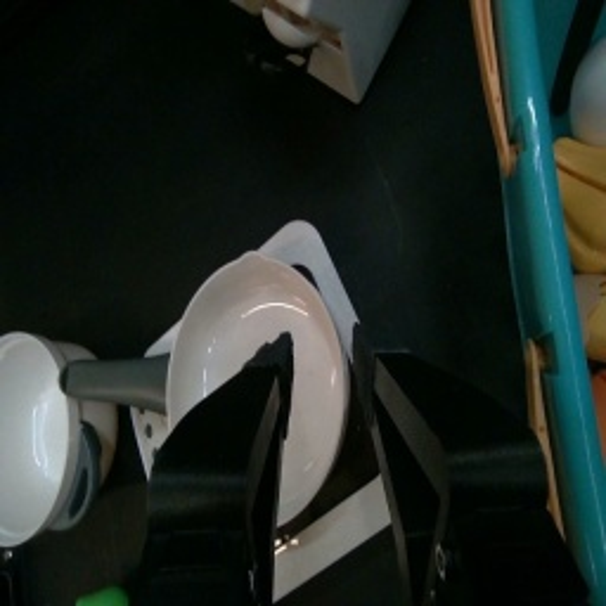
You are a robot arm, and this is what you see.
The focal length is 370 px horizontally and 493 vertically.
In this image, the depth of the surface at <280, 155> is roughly 29.7 cm.
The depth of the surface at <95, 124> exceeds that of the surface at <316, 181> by 7.7 cm.
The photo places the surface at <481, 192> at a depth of 25.3 cm.
